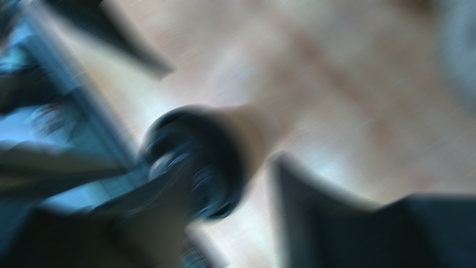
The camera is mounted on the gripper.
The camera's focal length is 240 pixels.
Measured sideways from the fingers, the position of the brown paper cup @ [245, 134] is 0.3 inches to the right.
